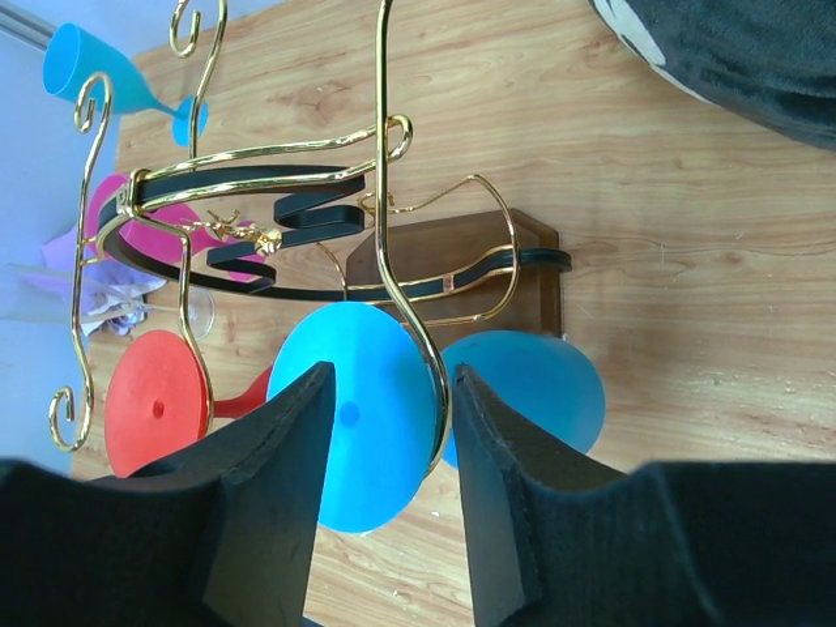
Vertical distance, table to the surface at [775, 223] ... 0.00 meters
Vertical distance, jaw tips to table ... 0.29 meters
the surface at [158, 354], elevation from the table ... 0.27 meters
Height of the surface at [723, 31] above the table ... 0.16 meters
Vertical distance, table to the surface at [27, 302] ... 0.19 meters
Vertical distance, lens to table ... 0.42 meters
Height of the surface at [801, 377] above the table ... 0.00 meters
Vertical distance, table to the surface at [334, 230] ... 0.21 meters
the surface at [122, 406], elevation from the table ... 0.27 meters
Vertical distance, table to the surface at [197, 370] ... 0.27 meters
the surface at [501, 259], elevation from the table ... 0.08 meters
